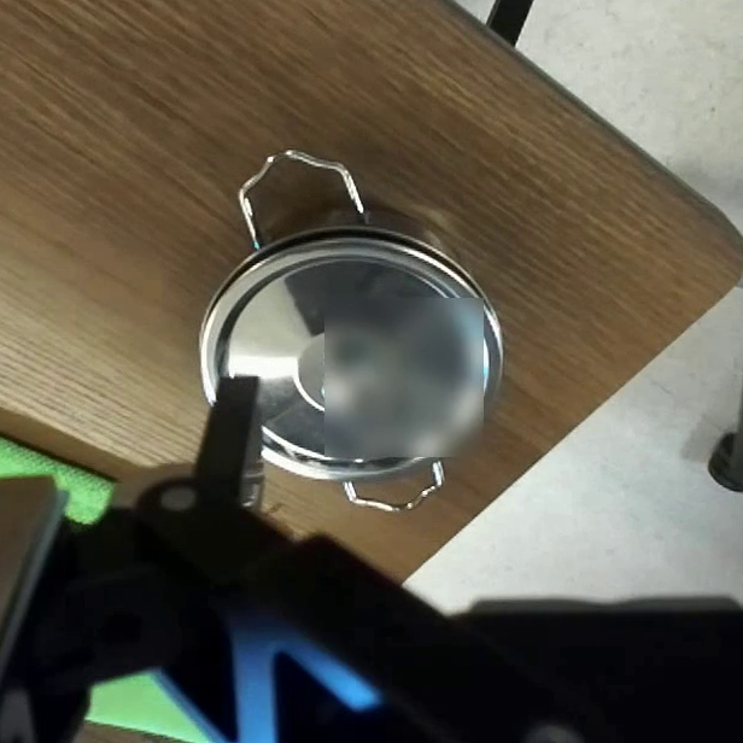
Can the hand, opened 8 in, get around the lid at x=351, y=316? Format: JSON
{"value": true}
